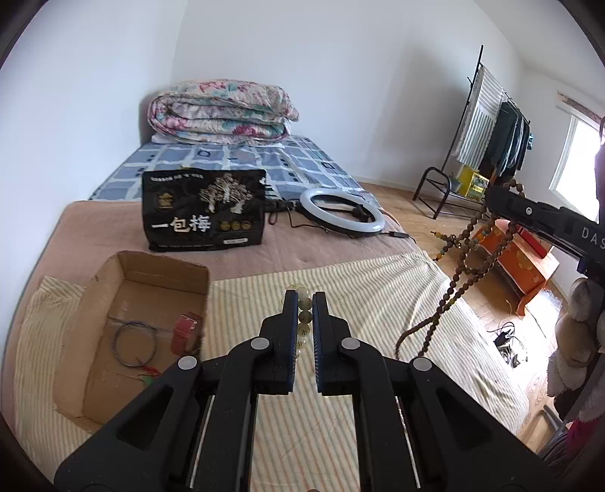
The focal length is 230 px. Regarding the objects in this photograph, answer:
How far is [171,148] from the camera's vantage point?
0.869m

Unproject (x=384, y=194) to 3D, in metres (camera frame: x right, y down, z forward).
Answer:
(0.698, -0.380, 1.901)

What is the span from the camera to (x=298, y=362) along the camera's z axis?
288mm

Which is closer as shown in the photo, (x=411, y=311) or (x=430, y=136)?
(x=411, y=311)

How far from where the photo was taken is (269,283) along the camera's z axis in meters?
0.395

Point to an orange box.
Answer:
[525,260]

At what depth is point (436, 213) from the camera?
5.724 feet

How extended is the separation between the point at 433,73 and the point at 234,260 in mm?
2230

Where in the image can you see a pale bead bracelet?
[304,316]

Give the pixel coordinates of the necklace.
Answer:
(461, 280)

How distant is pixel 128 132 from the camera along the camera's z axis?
0.693 metres

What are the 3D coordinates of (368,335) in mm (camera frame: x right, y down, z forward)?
(106, 158, 350)

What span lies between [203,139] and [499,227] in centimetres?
196.9

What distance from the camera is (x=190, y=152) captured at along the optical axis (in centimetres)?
87.0

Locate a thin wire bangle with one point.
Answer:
(132, 342)

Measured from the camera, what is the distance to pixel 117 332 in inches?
8.99

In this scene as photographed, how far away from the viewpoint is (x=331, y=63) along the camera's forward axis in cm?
129.4

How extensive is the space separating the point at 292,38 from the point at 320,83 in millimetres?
394

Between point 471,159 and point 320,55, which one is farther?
point 471,159

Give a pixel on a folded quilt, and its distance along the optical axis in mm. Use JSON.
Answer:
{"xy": [223, 112], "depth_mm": 943}

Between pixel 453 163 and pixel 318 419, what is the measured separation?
2.336 metres

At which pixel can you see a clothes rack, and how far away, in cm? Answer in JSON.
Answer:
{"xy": [487, 125], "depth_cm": 145.3}

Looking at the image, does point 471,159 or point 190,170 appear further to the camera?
point 471,159
